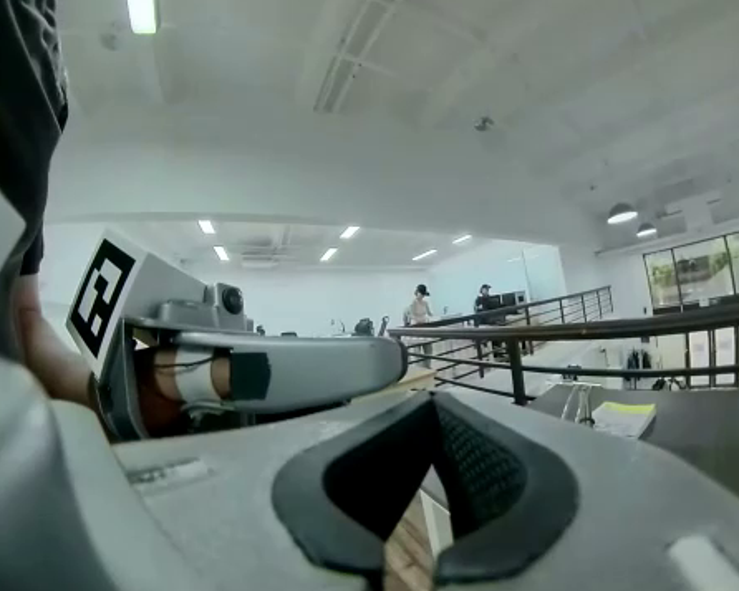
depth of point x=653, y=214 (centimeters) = 322
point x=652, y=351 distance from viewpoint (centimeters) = 390
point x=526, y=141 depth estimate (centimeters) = 280
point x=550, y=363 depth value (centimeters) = 329
